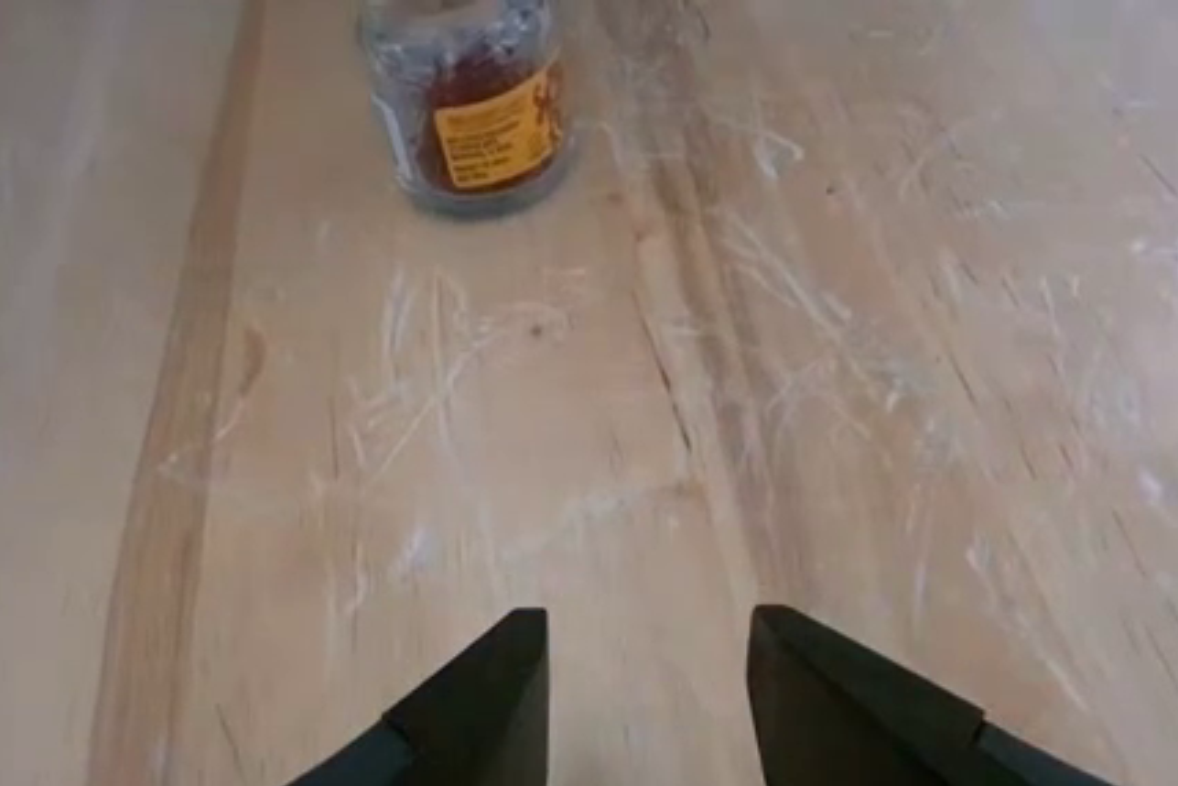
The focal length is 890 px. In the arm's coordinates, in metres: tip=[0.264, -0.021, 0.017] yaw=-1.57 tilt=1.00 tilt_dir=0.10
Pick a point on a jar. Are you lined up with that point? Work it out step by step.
Jar: pixel (465, 53)
Spot straight below the gripper: (644, 735)
Gap right in the picture ≈ -0.023 m
Gap up in the picture ≈ 0.124 m
Picture right, in the arm's axes = (cos(yaw), sin(yaw)) = (cos(-1.57), sin(-1.57)) = (0.001, -1.000)
Picture up, in the arm's axes = (-sin(yaw), cos(yaw)) = (1.000, 0.001)
Move = gap right × picture right + gap up × picture up = -0.023 × (0.001, -1.000) + 0.124 × (1.000, 0.001) = (0.124, 0.023) m
Goal = tip + move = (0.264, -0.021) + (0.124, 0.023) = (0.388, 0.002) m
Length of the move = √(0.124² + 0.023²) = 0.126 m
Lined up (within 0.02 m)? 0.126 ≥ 0.02, so no
